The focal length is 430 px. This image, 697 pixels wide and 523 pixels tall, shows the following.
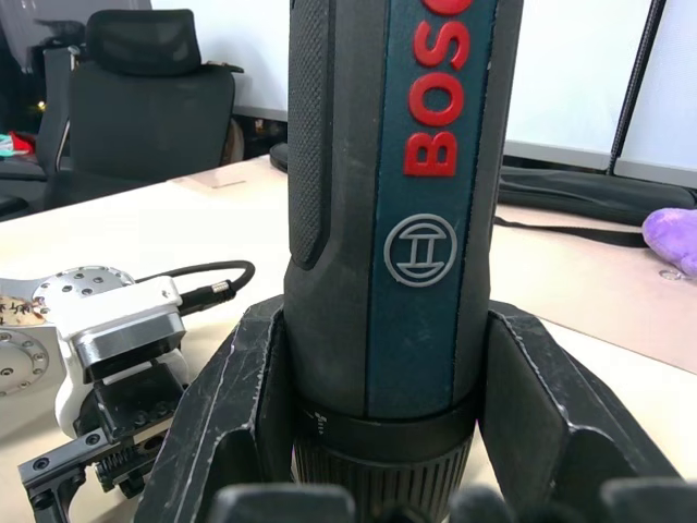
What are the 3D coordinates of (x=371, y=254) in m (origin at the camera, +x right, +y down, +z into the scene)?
(0.004, -0.001, 0.065)

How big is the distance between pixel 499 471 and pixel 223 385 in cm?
5.1

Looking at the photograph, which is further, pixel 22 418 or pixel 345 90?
pixel 22 418

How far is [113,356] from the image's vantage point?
167 mm

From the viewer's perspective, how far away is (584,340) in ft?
1.049

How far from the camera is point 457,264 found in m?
0.067

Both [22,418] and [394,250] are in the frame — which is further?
[22,418]

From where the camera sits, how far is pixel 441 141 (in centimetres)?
6.2

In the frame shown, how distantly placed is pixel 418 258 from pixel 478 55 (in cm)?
3.0

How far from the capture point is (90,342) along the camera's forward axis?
163 millimetres

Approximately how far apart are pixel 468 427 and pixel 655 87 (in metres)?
0.820

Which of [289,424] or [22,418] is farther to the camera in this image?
[22,418]

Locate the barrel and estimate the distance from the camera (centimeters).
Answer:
(403, 196), 6.3 centimeters

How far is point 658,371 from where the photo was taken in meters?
0.289

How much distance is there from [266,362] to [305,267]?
0.016 metres

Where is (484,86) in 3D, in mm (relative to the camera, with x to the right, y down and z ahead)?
(20, -25, 62)

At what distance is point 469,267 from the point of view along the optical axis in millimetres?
68

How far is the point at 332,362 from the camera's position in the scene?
0.232ft
